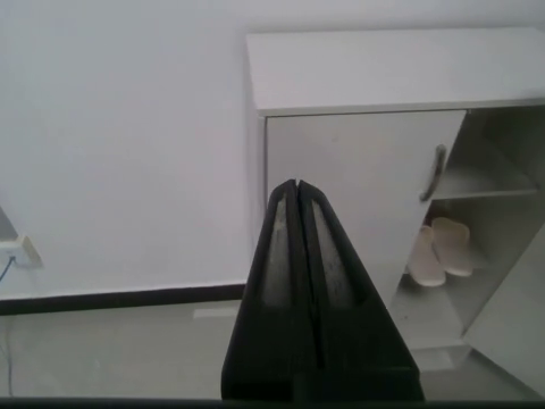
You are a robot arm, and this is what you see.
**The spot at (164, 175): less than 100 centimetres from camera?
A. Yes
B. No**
A

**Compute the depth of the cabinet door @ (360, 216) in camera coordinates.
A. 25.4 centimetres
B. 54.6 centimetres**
B

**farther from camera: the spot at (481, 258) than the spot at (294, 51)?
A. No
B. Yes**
B

